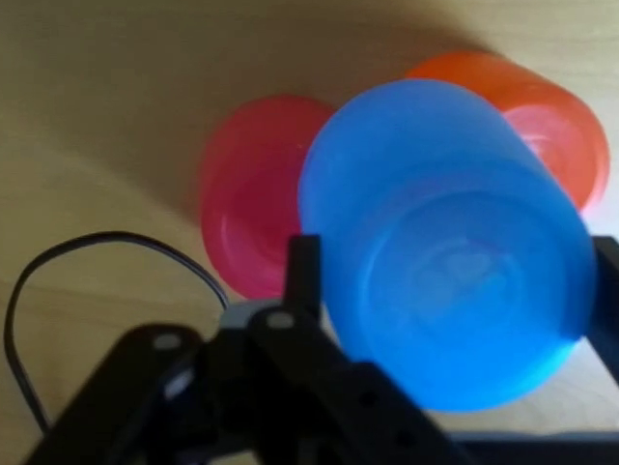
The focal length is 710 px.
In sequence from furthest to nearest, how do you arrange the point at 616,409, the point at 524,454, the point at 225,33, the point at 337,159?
1. the point at 616,409
2. the point at 225,33
3. the point at 337,159
4. the point at 524,454

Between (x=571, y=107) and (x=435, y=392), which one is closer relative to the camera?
(x=435, y=392)

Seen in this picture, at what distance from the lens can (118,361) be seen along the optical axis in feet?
0.36

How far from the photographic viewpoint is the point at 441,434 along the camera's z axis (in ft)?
0.29

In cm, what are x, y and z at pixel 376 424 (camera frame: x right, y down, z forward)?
(0.8, 2.4, 9.0)

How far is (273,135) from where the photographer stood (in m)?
0.24

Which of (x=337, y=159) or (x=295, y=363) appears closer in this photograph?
(x=295, y=363)

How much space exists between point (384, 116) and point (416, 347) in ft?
0.21

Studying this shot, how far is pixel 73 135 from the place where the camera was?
11.82 inches

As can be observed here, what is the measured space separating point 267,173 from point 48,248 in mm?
135

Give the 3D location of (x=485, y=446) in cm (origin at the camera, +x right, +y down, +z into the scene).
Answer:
(2.3, 2.8, 9.5)

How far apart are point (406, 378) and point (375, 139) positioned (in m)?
0.06

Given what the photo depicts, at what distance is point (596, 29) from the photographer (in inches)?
11.76

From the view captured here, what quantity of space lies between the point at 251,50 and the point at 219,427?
0.680 feet

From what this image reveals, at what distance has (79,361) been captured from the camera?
0.33 metres

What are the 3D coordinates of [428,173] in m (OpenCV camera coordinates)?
(0.025, -0.012, 0.148)

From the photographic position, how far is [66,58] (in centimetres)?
29.2

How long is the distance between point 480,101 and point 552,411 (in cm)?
20.6

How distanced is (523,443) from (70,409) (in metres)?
0.06

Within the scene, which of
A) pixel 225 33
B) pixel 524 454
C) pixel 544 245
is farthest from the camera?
pixel 225 33

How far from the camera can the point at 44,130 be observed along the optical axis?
0.30 m

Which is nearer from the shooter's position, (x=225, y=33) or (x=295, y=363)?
(x=295, y=363)

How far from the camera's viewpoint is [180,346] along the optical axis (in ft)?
0.37
